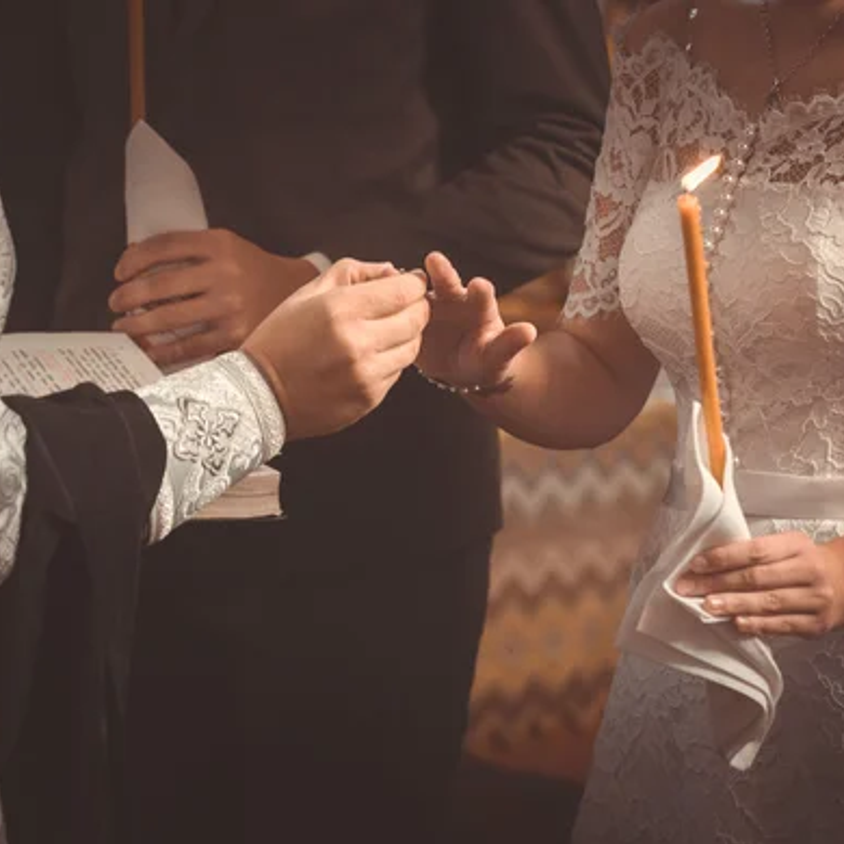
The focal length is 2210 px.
will need to grip the white embroidered cuff located at (211, 433), how wide is it about 0.4 feet
Figure out the length of the white embroidered cuff located at (211, 433). about 0.6 feet
Out of the white embroidered cuff located at (211, 433) and the open book located at (115, 375), which is closer in? the white embroidered cuff
